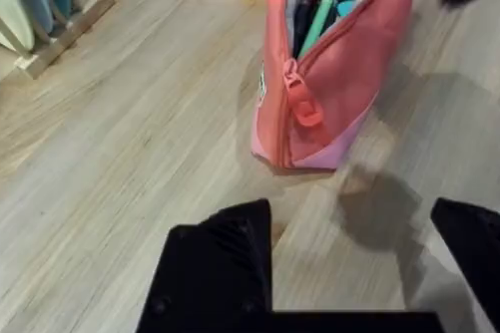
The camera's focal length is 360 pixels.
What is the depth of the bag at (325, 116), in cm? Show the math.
Real size: about 10.7 cm
Endpoints: (319, 168), (337, 22)
Size in the image = sqrt((337 - 319)^2 + (168 - 22)^2) = 147 px
Depth = focal length * real size / size in the image = 360 * 10.7 / 147 = 26.2 cm
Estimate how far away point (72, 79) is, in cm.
35.7
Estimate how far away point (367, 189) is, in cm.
29.5
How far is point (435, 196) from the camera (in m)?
0.291
